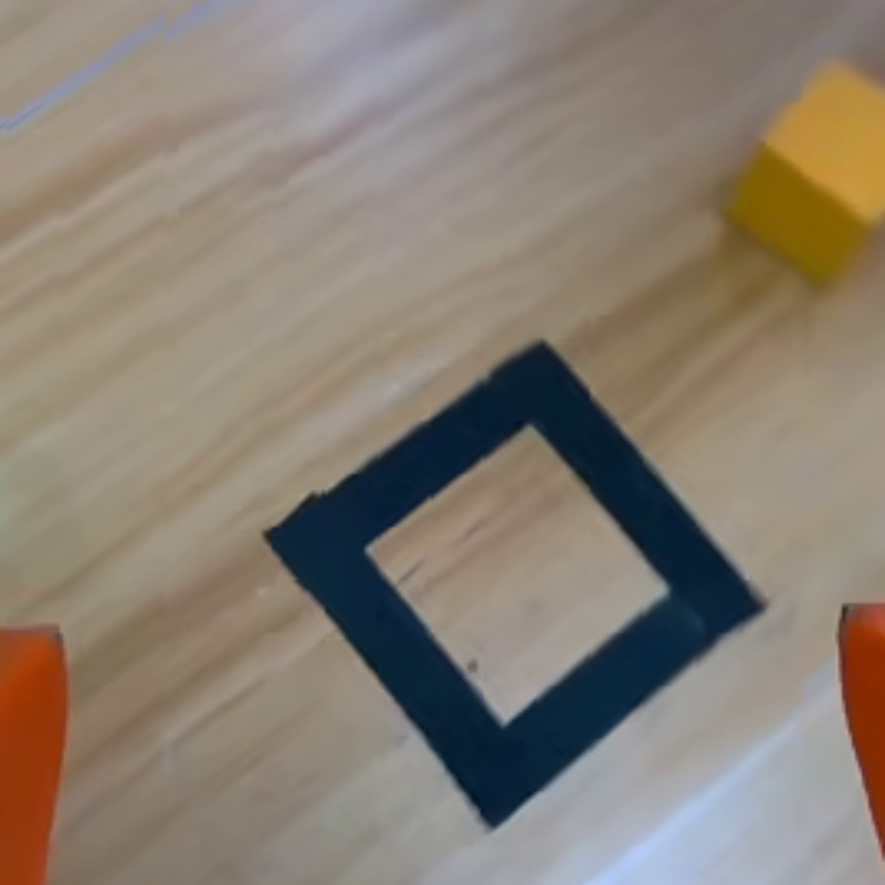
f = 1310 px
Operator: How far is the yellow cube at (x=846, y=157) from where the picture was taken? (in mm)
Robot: 363 mm
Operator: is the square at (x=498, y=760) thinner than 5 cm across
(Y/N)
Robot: N
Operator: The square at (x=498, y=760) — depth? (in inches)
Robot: 13.9 in
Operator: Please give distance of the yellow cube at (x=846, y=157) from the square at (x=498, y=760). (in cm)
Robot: 19.4 cm
